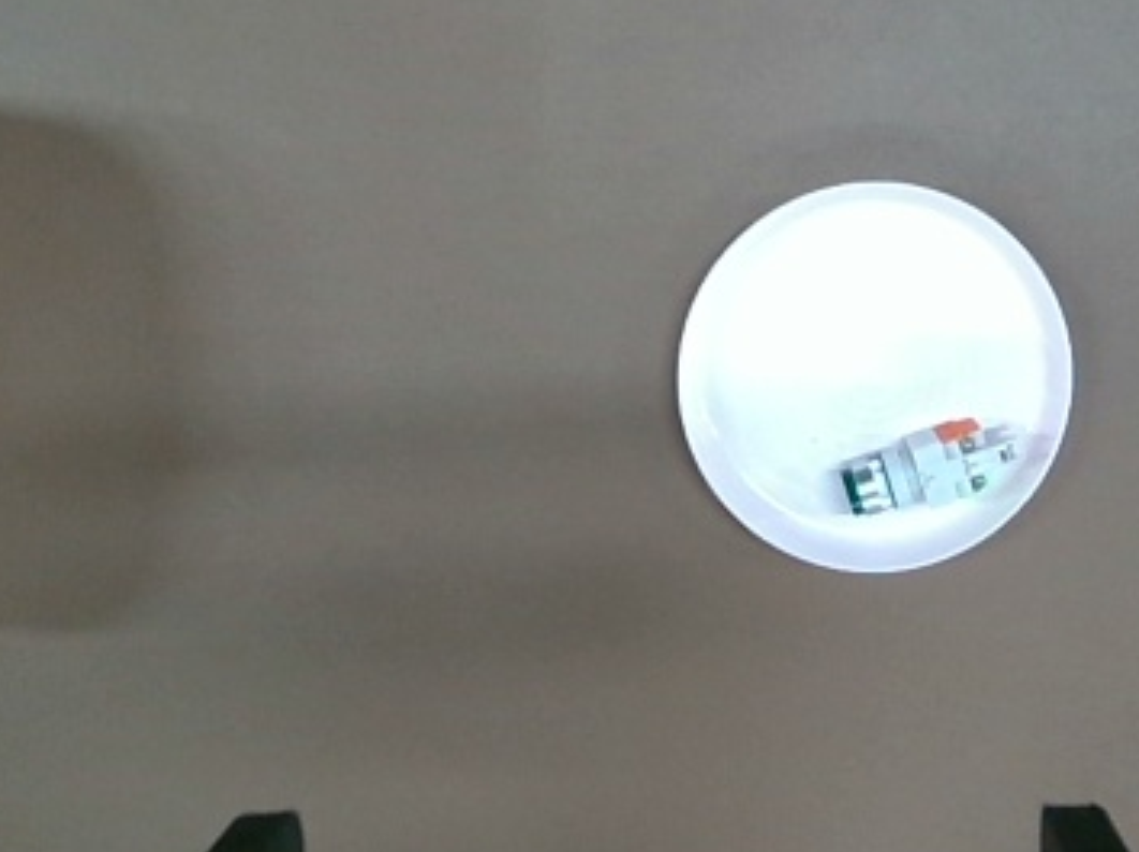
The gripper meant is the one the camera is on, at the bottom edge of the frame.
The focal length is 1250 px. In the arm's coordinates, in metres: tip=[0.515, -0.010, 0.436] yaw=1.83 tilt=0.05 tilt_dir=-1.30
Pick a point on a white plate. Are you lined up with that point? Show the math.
White plate: at (873, 310)
Where the gripper would land: (768, 397)
Error right in the picture ≈ 0.049 m
Error up in the picture ≈ 0.042 m
Picture right, in the arm's axes = (cos(yaw), sin(yaw)) = (cos(1.83), sin(1.83)) = (-0.256, 0.967)
Picture up, in the arm's axes = (-sin(yaw), cos(yaw)) = (-0.967, -0.256)
Move = error right × picture right + error up × picture up = 0.049 × (-0.256, 0.967) + 0.042 × (-0.967, -0.256) = (-0.053, 0.037) m
Target = tip + move = (0.515, -0.010) + (-0.053, 0.037) = (0.462, 0.027) m
Distance to move = √((-0.053)² + 0.037²) = 0.065 m
Lined up (within 0.02 m)? 0.065 ≥ 0.02, so no
